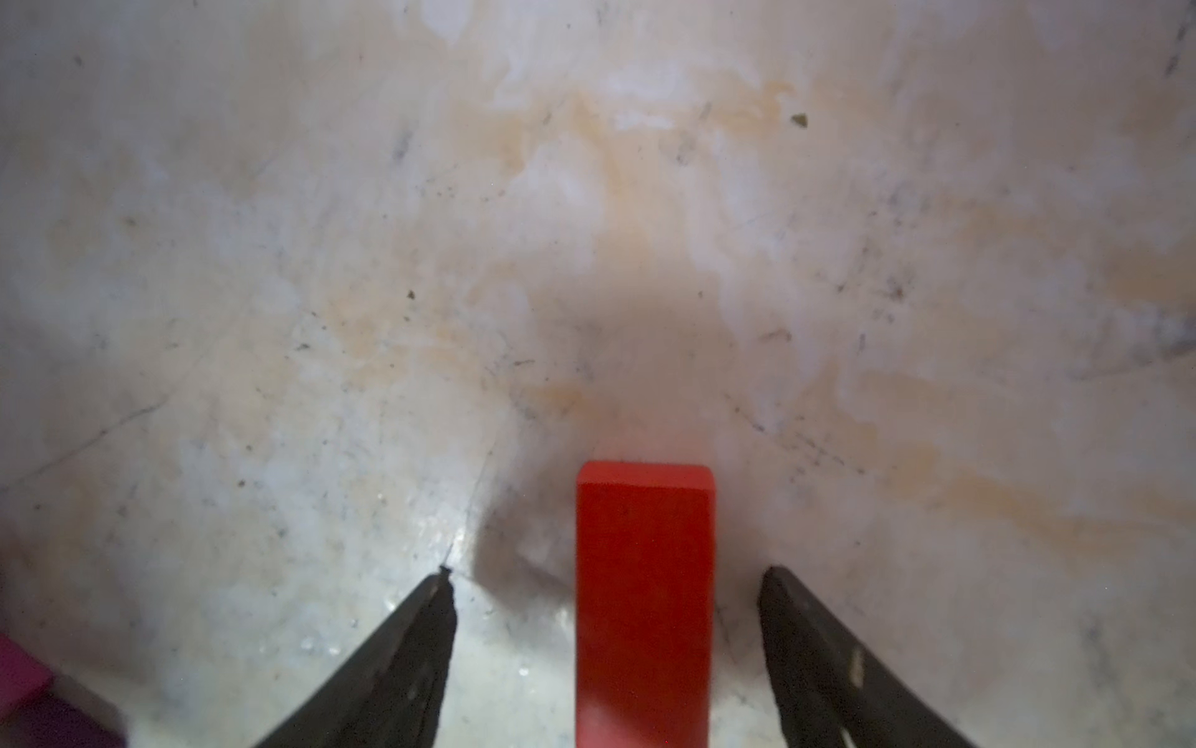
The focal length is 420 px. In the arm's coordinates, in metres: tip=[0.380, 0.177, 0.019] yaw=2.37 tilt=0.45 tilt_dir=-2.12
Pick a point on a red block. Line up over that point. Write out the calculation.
Red block: at (643, 583)
Going straight down, the gripper lands at: (602, 609)
Error right in the image ≈ 0.009 m
Error up in the image ≈ 0.009 m
Image right, in the arm's axes = (cos(yaw), sin(yaw)) = (cos(2.37), sin(2.37)) = (-0.717, 0.697)
Image up, in the arm's axes = (-sin(yaw), cos(yaw)) = (-0.697, -0.717)
Move = error right × image right + error up × image up = 0.009 × (-0.717, 0.697) + 0.009 × (-0.697, -0.717) = (-0.013, 0.000) m
Goal = tip + move = (0.380, 0.177) + (-0.013, 0.000) = (0.367, 0.177) m
Length of the move = √((-0.013)² + 0.000²) = 0.013 m
Lined up before the move (within 0.02 m)? 0.013 < 0.02, so yes
